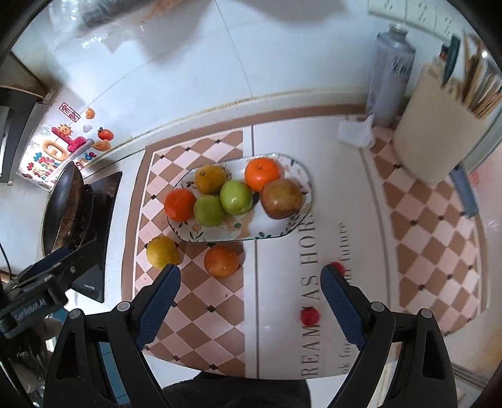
1. Tell me the width of the brownish fruit seen at 281,197 in the real world.
60 mm, roughly.
2. Quick one: the brownish fruit seen at 281,197 or the oval floral plate seen at 255,224, which is farther out from the camera?
The oval floral plate.
3. depth of the spray can seen at 382,89
Roughly 249 mm.
